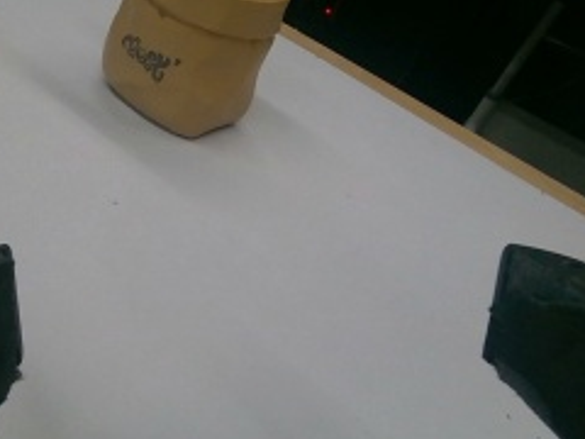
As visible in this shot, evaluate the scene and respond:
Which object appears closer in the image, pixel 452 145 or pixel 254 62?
pixel 254 62

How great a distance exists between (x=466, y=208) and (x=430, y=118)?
18.8 cm

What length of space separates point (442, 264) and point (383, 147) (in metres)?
0.110

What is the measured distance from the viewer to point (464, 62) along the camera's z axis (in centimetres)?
159.9

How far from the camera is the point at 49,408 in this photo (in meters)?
0.139

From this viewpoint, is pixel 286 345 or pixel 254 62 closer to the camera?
pixel 286 345

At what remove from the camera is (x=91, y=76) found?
0.289 m

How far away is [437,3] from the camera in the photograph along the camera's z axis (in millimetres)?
1640

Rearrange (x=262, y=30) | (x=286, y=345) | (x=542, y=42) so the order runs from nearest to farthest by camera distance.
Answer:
(x=286, y=345)
(x=262, y=30)
(x=542, y=42)

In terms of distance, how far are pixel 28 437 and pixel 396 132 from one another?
0.318 m

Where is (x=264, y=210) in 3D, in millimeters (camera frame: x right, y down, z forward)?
(-14, -4, 254)

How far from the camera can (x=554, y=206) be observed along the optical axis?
392 millimetres

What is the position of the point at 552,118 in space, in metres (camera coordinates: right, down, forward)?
(0.700, -0.276, 1.583)

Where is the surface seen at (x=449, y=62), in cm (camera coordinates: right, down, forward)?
(44.4, -45.3, 162.6)

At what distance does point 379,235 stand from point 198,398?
14.3 centimetres

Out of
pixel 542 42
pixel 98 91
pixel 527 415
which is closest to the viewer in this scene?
pixel 527 415

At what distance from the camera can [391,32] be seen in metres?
1.764

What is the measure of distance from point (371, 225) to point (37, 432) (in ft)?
0.626

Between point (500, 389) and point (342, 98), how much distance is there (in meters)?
0.243

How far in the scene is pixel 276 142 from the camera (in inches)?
12.23

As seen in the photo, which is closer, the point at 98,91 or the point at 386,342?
the point at 386,342

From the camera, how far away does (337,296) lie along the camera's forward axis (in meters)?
0.227

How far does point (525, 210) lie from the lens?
1.206 ft
